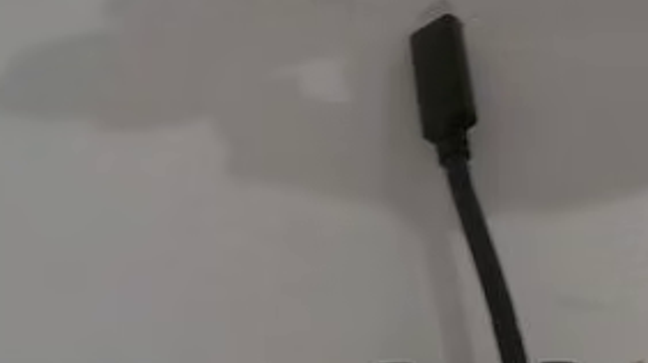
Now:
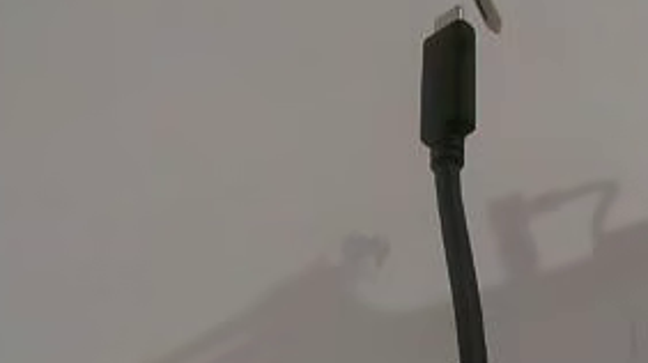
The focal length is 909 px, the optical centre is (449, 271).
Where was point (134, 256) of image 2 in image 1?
out of view
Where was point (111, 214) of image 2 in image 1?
out of view
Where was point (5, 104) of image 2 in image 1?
out of view
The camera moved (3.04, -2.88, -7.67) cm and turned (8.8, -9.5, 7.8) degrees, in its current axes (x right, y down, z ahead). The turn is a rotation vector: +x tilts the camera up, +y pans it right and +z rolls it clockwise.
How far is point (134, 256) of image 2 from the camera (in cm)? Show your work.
Match in image 1: out of view, so can't triangulate
Depth by eye ≈ 34.3 cm
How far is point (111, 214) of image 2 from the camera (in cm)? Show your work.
Match in image 1: out of view, so can't triangulate
Depth by eye ≈ 35.8 cm
